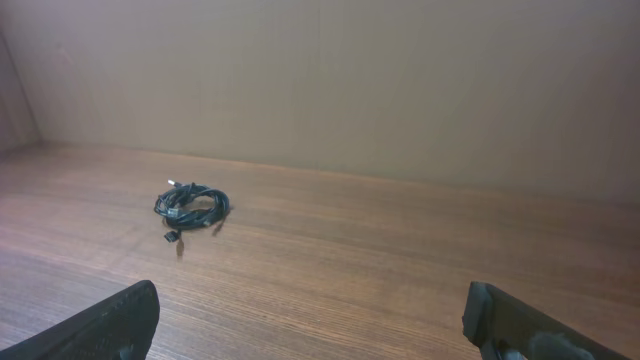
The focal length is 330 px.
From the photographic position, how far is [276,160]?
2.311 ft

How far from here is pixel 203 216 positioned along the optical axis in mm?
483

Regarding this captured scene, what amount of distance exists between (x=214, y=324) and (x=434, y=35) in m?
0.515

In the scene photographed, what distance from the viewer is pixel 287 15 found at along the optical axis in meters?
0.574

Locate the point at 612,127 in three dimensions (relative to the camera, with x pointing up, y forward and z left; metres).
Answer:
(0.080, 0.496, -0.457)

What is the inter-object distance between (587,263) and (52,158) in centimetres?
104.0

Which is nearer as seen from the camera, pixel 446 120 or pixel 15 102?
pixel 446 120

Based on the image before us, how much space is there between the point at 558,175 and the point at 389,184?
28.3 centimetres

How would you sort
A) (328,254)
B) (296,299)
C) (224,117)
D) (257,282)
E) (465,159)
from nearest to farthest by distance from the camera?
(296,299), (257,282), (328,254), (465,159), (224,117)

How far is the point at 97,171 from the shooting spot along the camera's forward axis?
68.2 centimetres

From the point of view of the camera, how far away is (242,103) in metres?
0.673

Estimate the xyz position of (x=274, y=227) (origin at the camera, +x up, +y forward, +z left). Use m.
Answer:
(-0.071, 0.476, 0.062)

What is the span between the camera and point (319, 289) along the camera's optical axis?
1.181ft

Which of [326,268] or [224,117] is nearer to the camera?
[326,268]

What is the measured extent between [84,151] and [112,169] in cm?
18.9

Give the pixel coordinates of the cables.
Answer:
[190, 208]

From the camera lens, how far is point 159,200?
1.672 ft

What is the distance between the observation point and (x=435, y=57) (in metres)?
0.532
